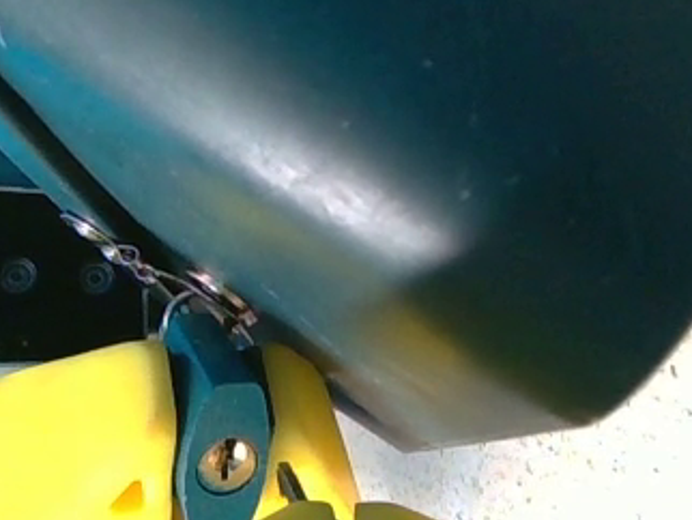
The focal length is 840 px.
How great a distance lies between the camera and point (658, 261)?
0.182 feet

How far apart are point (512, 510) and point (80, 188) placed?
0.268 metres

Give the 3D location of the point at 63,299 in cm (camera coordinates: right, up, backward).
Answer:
(-6.7, -0.9, -19.9)

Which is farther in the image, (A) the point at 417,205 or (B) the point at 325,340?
(B) the point at 325,340

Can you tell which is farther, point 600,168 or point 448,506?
point 448,506

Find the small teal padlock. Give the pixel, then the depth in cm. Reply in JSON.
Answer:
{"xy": [211, 383], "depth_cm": 10.9}

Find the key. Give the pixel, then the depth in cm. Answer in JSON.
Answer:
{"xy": [291, 478], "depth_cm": 12.0}

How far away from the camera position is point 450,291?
59mm

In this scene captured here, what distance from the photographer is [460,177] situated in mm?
54

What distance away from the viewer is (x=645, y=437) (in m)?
0.250

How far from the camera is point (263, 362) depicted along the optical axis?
120 mm

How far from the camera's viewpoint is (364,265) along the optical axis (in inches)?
2.39

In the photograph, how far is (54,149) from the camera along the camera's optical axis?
3.73 inches

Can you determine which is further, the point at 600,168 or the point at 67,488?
the point at 67,488

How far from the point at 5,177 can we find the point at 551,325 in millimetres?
837

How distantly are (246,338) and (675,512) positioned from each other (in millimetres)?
170

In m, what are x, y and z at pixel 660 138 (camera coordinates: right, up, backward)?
(0.020, 0.008, -0.054)

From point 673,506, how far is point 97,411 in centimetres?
18.6

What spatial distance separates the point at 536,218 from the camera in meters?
0.055
